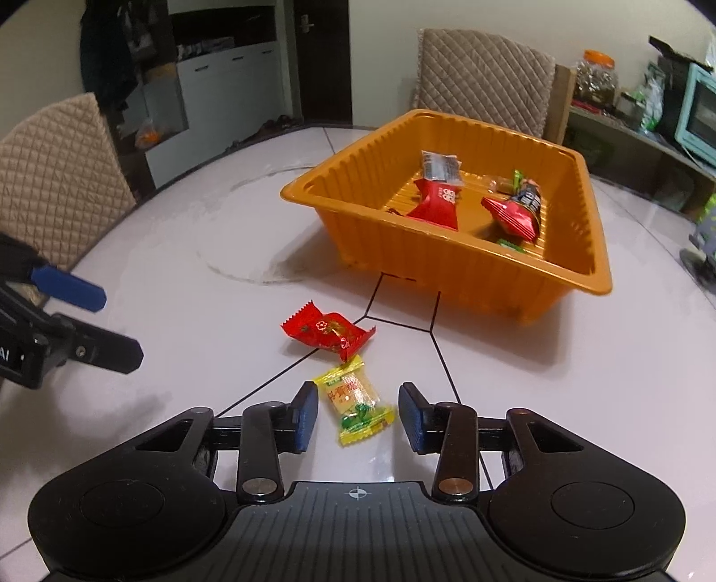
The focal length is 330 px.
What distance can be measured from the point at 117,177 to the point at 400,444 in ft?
3.218

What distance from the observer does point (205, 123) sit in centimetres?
189.9

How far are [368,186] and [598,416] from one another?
0.850 ft

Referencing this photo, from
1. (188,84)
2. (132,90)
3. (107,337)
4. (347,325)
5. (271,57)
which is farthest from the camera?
(271,57)

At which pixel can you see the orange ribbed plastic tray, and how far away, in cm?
(448, 269), 20.7 cm

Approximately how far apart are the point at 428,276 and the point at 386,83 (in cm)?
123.7

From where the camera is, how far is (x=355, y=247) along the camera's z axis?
0.240m

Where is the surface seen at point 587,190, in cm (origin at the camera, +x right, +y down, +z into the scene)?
(19.7, -10.2, 22.4)

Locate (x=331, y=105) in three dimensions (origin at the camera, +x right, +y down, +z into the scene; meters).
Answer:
(-0.235, -1.855, 2.634)

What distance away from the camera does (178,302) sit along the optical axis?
0.238 metres

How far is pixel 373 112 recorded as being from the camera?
4.000ft

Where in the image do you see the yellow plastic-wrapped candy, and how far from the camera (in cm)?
(356, 403), 16.7 cm

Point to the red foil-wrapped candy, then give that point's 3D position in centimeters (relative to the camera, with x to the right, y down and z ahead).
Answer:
(329, 334), at (-1.6, 1.4, 18.8)

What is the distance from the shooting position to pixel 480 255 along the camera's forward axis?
0.179 meters

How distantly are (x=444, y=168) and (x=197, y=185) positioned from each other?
12.18 inches

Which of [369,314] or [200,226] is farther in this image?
[200,226]

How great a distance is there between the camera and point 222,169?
411 millimetres

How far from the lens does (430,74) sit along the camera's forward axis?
833 mm

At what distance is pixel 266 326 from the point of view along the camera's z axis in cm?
22.1

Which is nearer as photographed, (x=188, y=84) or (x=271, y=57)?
(x=188, y=84)
